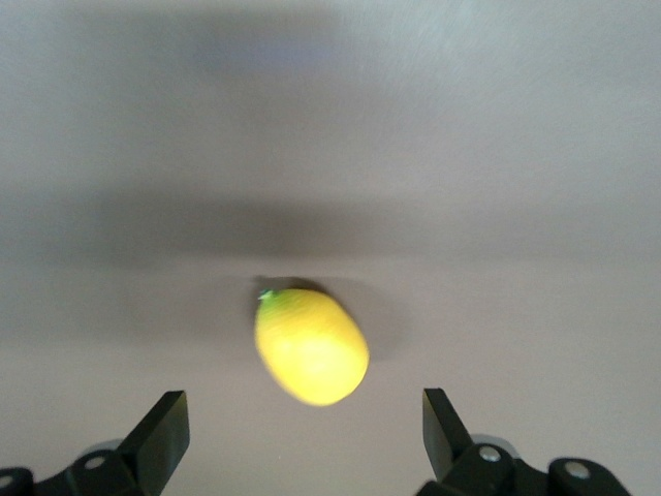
> The lemon is how far from the camera? Report lengths in inches. Round it.
9in.
> Would you mind estimating how wide the lemon is? Report lengths in inches. Round it.
2in.
